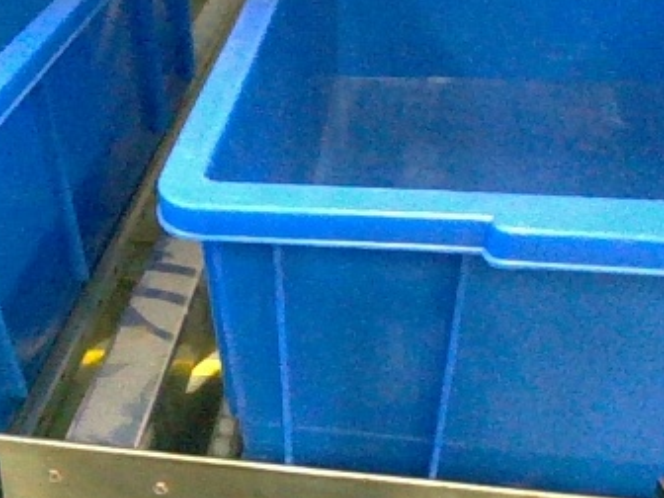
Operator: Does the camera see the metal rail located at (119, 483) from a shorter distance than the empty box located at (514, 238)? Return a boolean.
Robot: False
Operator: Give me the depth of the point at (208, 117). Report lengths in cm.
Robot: Roughly 34.2 cm.
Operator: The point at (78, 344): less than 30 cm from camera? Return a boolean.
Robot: False
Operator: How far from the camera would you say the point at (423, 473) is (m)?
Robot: 0.371 m from the camera.
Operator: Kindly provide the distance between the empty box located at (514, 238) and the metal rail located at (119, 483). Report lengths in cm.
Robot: Just about 22.0 cm.
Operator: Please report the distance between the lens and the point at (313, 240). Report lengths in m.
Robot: The point at (313, 240) sits about 0.274 m away.
